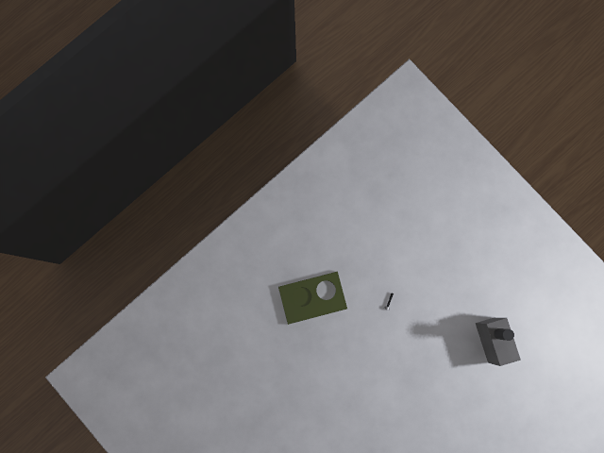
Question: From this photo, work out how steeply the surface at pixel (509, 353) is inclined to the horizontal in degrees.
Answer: 0

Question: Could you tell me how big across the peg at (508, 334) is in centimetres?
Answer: 1.7

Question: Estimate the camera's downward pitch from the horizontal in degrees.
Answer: 83

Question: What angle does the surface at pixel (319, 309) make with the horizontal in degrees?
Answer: 0

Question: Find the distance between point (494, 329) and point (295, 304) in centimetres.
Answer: 31.3

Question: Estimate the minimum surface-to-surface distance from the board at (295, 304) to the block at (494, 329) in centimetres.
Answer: 21.0

